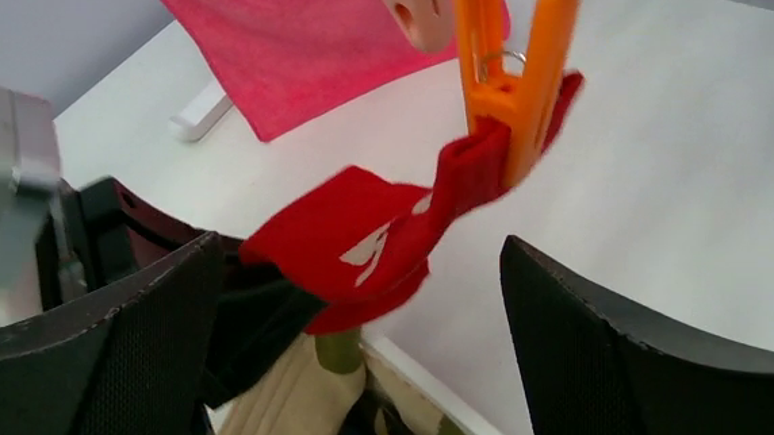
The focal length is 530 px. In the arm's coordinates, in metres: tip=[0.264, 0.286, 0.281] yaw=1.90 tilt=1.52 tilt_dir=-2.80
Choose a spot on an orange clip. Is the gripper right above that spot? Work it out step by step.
Orange clip: pixel (520, 101)
Where the gripper would land: (444, 411)
Offset right in the image ≈ 0.046 m
Offset up in the image ≈ 0.012 m
Image right, in the arm's axes = (cos(yaw), sin(yaw)) = (cos(1.90), sin(1.90)) = (-0.323, 0.946)
Image up, in the arm's axes = (-sin(yaw), cos(yaw)) = (-0.946, -0.323)
Move = offset right × image right + offset up × image up = 0.046 × (-0.323, 0.946) + 0.012 × (-0.946, -0.323) = (-0.026, 0.040) m
Target = tip + move = (0.264, 0.286) + (-0.026, 0.040) = (0.238, 0.326) m
Length of the move = √((-0.026)² + 0.040²) = 0.048 m
Lined up (within 0.02 m)? 0.048 ≥ 0.02, so no
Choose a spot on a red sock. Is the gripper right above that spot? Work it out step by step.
Red sock: pixel (355, 241)
Where the gripper would land: (444, 411)
Offset right in the image ≈ -0.016 m
Offset up in the image ≈ 0.033 m
Image right, in the arm's axes = (cos(yaw), sin(yaw)) = (cos(1.90), sin(1.90)) = (-0.323, 0.946)
Image up, in the arm's axes = (-sin(yaw), cos(yaw)) = (-0.946, -0.323)
Move = offset right × image right + offset up × image up = -0.016 × (-0.323, 0.946) + 0.033 × (-0.946, -0.323) = (-0.026, -0.026) m
Target = tip + move = (0.264, 0.286) + (-0.026, -0.026) = (0.238, 0.260) m
Length of the move = √((-0.026)² + (-0.026)²) = 0.037 m
Lined up (within 0.02 m)? 0.037 ≥ 0.02, so no
